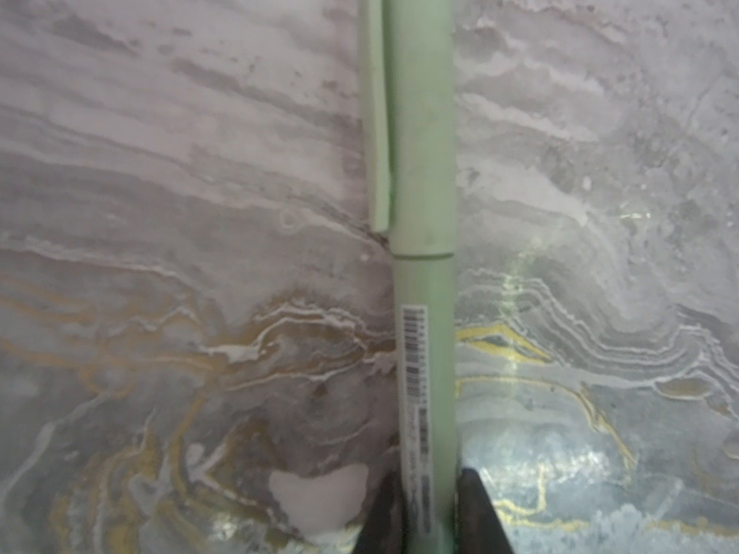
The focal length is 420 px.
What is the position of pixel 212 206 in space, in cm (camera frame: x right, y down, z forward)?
(-3.0, -1.3, 8.8)

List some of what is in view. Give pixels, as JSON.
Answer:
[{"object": "capped sage-green pen", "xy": [425, 140]}]

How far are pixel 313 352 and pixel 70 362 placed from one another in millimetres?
45

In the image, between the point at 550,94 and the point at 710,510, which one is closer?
the point at 550,94

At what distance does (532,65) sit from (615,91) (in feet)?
0.067

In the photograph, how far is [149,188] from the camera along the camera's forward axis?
3.41 inches

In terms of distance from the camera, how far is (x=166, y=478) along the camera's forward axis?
9.8cm

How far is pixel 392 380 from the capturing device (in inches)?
3.78

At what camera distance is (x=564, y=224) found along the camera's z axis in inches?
3.58

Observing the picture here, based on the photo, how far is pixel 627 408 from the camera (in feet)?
0.329

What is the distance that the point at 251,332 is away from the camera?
0.304 ft

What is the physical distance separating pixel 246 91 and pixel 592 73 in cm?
7.2

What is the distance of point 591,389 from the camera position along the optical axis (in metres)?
0.099

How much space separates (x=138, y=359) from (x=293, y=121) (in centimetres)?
5.3

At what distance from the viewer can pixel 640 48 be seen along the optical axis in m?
0.084

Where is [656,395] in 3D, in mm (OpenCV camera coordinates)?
(73, 28, 100)
